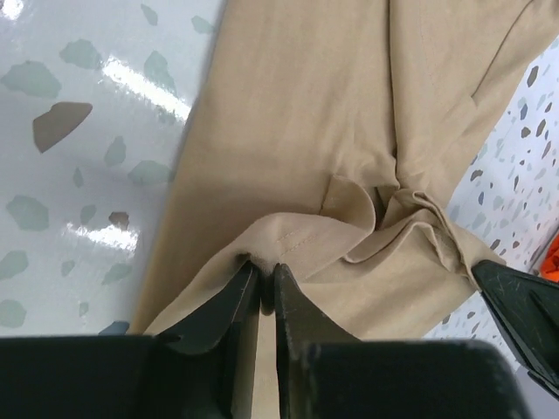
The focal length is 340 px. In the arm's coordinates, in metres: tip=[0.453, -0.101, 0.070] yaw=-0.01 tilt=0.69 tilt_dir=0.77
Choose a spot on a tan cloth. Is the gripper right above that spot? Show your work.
Tan cloth: pixel (344, 115)
Spot straight below the gripper: (266, 268)
Offset right in the picture ≈ 0.085 m
Offset up in the picture ≈ 0.056 m
Picture right, in the arm's axes = (cos(yaw), sin(yaw)) = (cos(-0.01), sin(-0.01)) = (1.000, -0.010)
Picture up, in the arm's axes = (-sin(yaw), cos(yaw)) = (0.010, 1.000)
Move = offset right × picture right + offset up × picture up = 0.085 × (1.000, -0.010) + 0.056 × (0.010, 1.000) = (0.086, 0.055) m
Goal = tip + move = (0.453, -0.101) + (0.086, 0.055) = (0.539, -0.046) m
Length of the move = √(0.086² + 0.055²) = 0.102 m
Lined up (within 0.02 m)? 0.102 ≥ 0.02, so no
